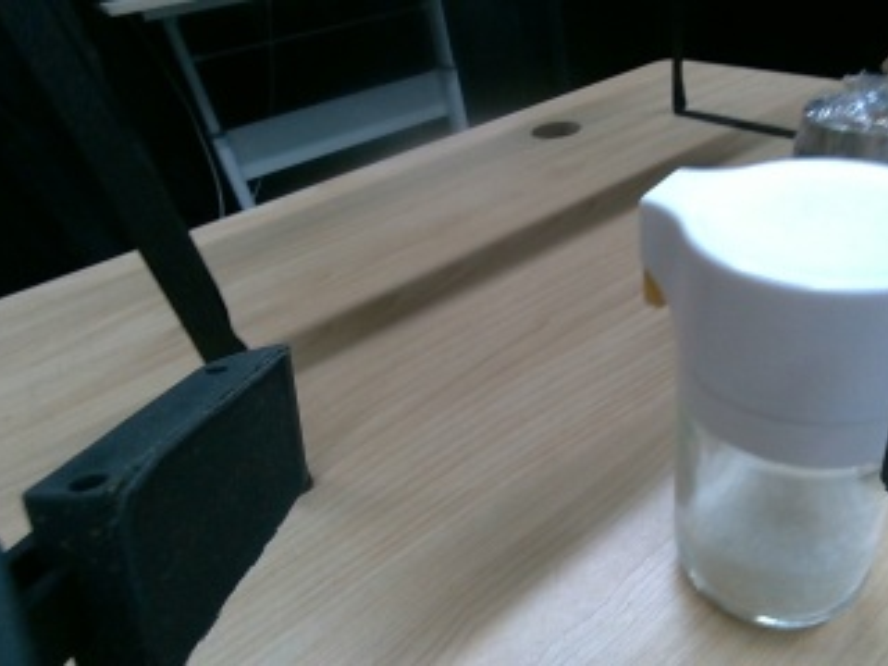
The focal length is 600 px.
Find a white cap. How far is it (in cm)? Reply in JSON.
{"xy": [814, 256], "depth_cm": 11.4}
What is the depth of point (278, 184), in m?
1.954
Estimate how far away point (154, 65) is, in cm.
170.4
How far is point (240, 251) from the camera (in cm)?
45.5
